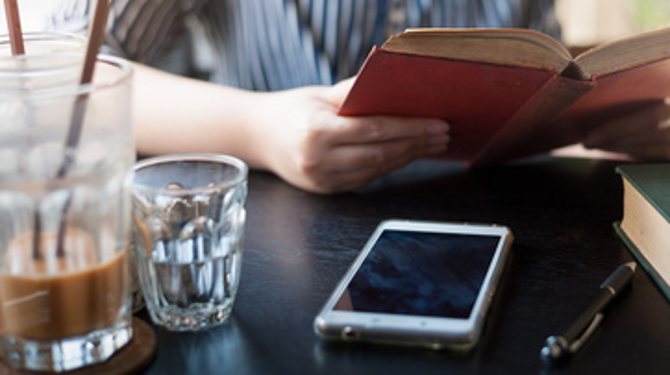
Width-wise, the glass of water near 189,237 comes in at 0.06 m.
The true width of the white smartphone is 0.07 m.
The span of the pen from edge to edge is 0.01 m.
